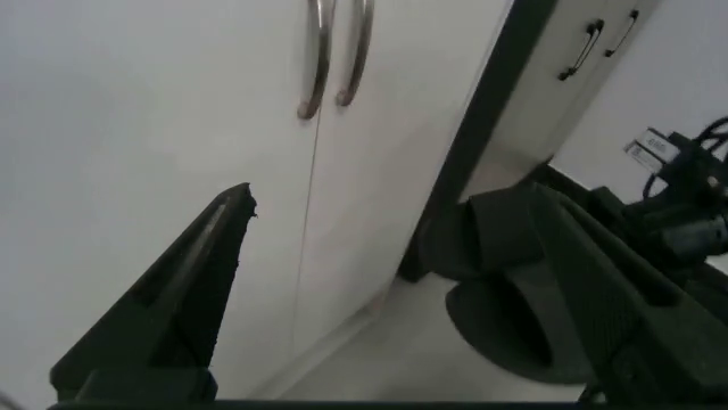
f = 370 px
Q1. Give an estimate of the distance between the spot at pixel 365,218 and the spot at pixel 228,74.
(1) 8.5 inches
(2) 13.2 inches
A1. 1

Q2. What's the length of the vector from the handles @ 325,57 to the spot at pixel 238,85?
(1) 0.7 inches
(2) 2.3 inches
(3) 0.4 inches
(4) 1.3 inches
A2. 2

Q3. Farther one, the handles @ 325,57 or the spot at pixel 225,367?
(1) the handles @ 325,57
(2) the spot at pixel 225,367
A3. 2

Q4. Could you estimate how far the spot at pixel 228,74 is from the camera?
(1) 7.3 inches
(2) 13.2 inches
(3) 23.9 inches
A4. 1

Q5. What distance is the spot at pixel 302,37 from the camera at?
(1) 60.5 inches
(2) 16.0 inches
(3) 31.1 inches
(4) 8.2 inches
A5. 4

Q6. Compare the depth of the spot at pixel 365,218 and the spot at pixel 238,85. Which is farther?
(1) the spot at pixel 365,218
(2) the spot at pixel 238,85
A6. 1

